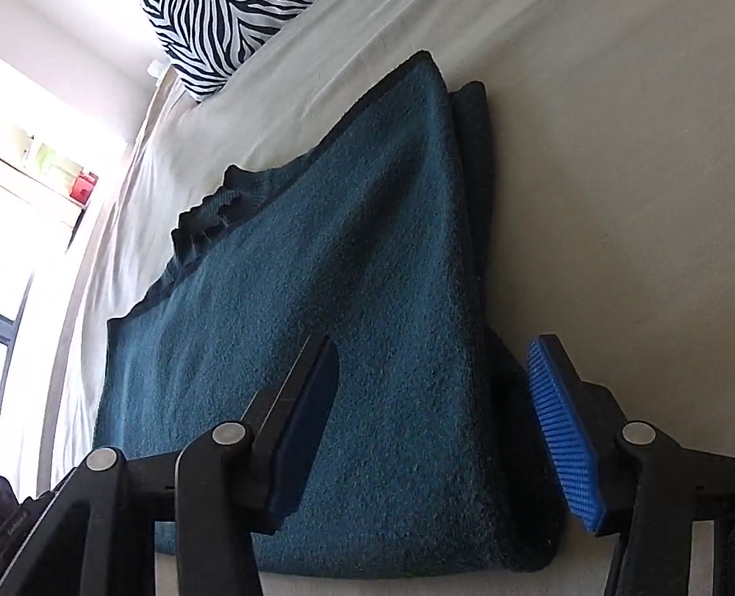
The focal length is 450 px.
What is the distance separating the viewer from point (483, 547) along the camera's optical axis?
12.3 centimetres

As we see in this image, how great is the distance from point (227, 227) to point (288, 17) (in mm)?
440

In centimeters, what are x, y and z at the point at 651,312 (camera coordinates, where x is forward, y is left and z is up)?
(12.9, -9.3, -0.8)

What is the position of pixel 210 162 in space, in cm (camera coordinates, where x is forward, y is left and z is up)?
(51.9, 19.7, 15.9)

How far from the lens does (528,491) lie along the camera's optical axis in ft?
0.431

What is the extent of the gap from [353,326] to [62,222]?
2.781m

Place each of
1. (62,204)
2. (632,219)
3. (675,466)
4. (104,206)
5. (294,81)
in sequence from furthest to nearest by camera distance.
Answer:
(62,204) > (104,206) > (294,81) > (632,219) > (675,466)

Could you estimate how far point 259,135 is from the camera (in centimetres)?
44.0

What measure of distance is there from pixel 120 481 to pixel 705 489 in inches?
4.00

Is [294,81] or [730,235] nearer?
[730,235]

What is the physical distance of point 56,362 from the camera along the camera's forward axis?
1326 mm

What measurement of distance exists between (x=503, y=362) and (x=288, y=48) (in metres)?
0.518

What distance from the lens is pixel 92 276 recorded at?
814 millimetres

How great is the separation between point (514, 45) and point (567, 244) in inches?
5.35

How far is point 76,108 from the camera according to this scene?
173.4 centimetres

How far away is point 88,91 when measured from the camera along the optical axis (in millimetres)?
1790

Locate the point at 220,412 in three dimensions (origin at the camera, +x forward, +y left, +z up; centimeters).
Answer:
(27.1, 9.3, -7.4)

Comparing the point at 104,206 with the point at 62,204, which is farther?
the point at 62,204

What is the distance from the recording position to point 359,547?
15.9cm

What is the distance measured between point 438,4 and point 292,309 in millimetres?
251

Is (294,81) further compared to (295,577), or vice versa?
(294,81)

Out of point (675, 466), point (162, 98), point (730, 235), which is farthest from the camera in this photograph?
point (162, 98)

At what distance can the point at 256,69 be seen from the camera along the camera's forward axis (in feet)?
1.894
